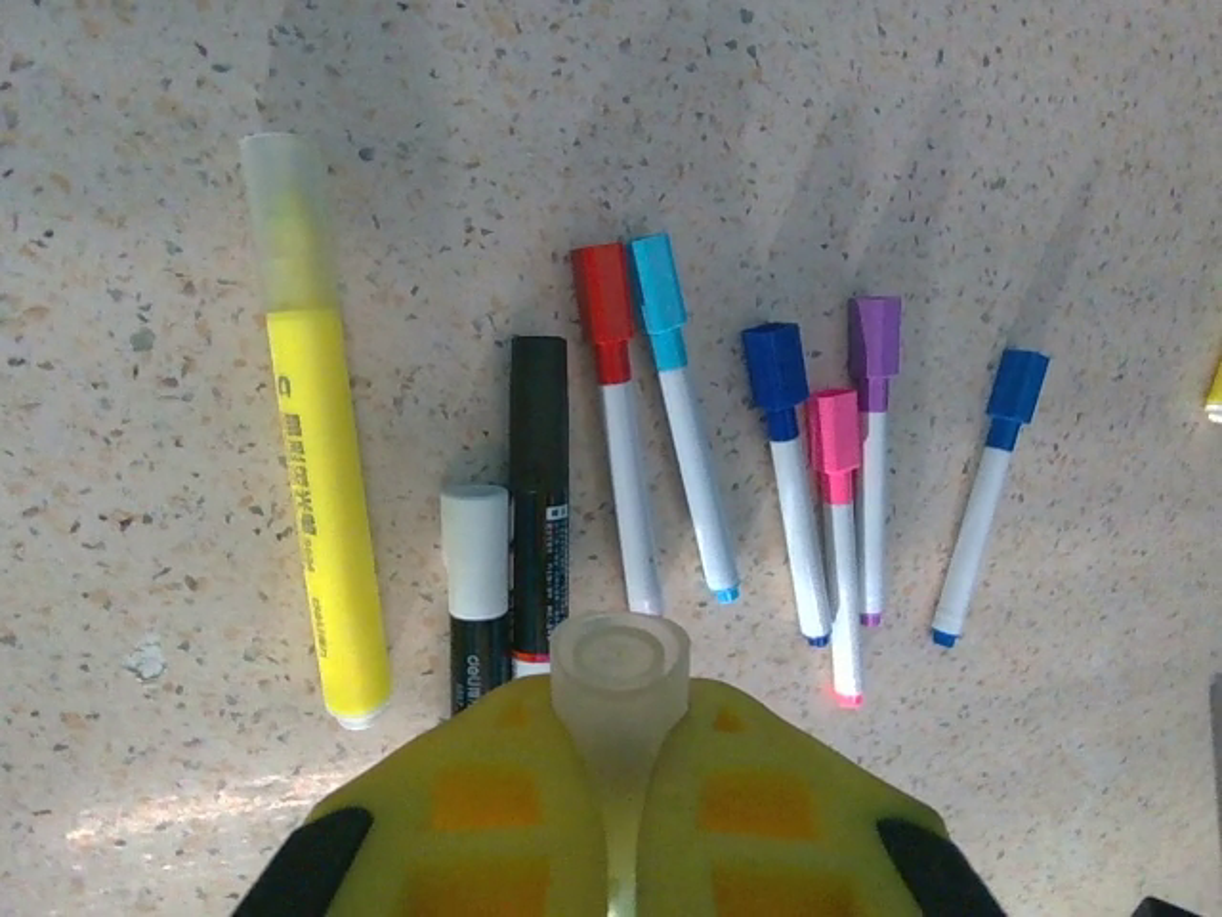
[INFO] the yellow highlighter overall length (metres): 0.14
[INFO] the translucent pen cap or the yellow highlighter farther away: yellow highlighter
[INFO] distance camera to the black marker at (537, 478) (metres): 0.18
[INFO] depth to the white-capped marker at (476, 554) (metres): 0.18
